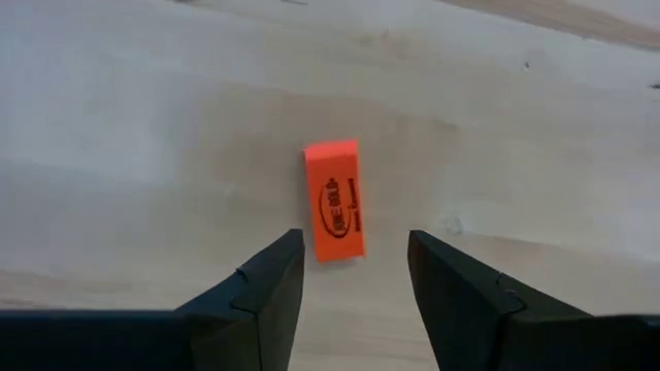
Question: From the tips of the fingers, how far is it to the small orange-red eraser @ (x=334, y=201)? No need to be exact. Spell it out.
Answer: thirty-two millimetres

